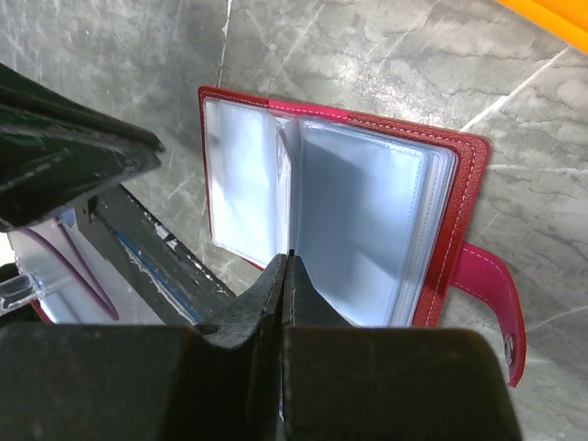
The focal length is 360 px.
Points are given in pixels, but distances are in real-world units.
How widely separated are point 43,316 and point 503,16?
2.498ft

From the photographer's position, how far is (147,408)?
29 millimetres

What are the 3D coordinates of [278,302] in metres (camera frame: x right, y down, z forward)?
(-0.006, 0.022, 0.095)

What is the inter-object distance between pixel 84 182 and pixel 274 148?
0.317 ft

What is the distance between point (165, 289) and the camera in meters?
0.337

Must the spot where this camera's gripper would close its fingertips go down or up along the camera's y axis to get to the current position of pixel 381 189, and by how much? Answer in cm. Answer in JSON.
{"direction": "up", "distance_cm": 3.1}

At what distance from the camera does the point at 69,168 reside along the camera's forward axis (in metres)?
0.171

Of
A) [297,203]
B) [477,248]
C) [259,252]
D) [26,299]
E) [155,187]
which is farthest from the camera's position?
[26,299]

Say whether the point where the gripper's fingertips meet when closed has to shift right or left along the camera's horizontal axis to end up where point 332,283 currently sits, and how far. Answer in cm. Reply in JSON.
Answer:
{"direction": "right", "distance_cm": 2.1}

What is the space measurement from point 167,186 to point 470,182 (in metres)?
0.220

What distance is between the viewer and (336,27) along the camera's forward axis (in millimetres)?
147

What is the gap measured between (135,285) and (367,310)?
29.4cm

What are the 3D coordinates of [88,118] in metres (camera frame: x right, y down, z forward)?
(-0.098, -0.046, 0.165)

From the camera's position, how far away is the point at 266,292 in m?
0.101

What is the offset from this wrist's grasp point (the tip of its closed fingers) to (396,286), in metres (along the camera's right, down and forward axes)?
(0.048, 0.012, 0.012)

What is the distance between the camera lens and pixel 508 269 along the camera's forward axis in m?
0.139

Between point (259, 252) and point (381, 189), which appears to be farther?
point (259, 252)

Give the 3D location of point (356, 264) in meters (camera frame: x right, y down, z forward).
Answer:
(0.026, 0.021, 0.170)

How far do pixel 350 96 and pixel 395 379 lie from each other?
0.464 ft

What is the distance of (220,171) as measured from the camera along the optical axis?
0.221 meters

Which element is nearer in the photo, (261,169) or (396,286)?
(396,286)

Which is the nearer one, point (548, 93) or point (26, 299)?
point (548, 93)

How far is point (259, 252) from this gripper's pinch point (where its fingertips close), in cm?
7.8

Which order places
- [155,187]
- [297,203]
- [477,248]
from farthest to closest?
[155,187], [297,203], [477,248]

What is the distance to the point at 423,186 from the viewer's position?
0.458ft

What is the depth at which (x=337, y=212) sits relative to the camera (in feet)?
0.551

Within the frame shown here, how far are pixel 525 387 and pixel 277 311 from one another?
12.8 centimetres
